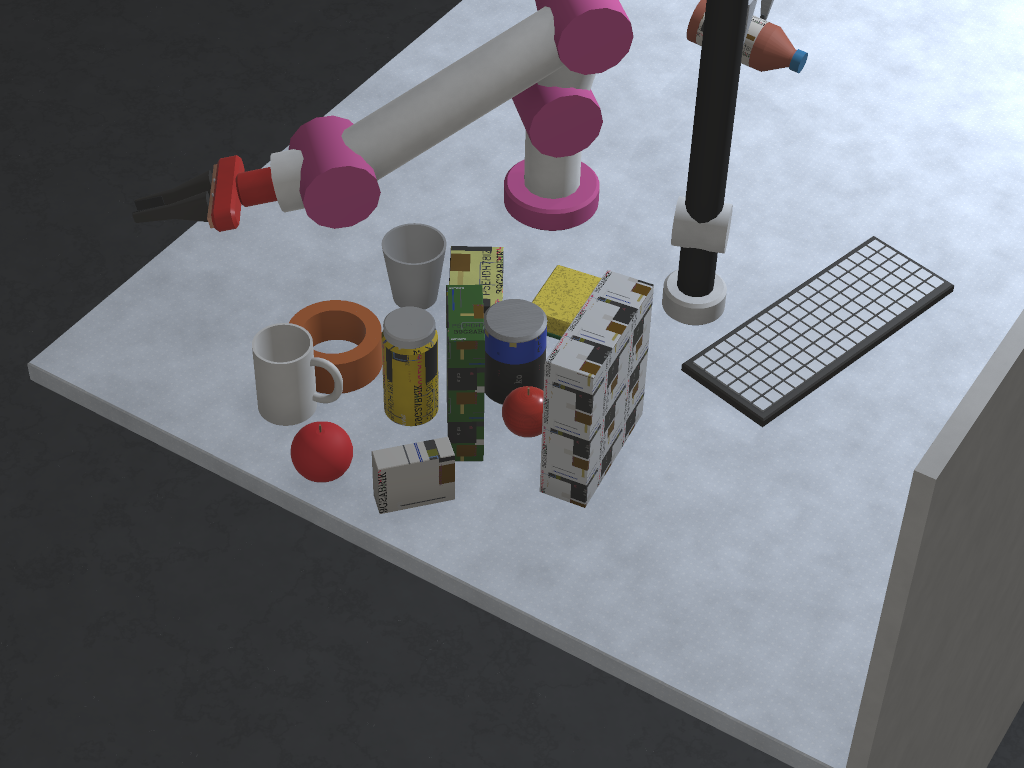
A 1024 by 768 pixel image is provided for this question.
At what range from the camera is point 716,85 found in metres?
2.23

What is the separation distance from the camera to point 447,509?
2218 millimetres

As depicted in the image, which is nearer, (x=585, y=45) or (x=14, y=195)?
(x=585, y=45)

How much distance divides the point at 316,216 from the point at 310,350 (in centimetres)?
22.1

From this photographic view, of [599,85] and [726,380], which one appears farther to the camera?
[599,85]

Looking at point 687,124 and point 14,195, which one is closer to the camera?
point 687,124

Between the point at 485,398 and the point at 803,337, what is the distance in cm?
39.6

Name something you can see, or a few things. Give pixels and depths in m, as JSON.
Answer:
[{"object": "jar", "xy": [410, 366], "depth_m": 2.236}, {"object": "mug", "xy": [289, 374], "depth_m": 2.252}]

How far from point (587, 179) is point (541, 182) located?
7.6cm

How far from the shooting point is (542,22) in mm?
2393

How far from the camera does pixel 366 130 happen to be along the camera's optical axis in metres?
2.40

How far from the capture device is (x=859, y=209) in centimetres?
261.3

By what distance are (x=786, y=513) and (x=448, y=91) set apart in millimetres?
648

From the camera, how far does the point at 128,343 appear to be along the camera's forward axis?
94.61 inches

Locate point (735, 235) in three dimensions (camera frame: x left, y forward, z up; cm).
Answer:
(-28.8, 257.0, 19.1)

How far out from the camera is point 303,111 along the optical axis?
401.7cm

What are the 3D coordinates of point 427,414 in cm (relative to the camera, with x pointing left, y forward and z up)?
(9.7, 229.9, -3.5)

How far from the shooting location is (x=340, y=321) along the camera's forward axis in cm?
239.3
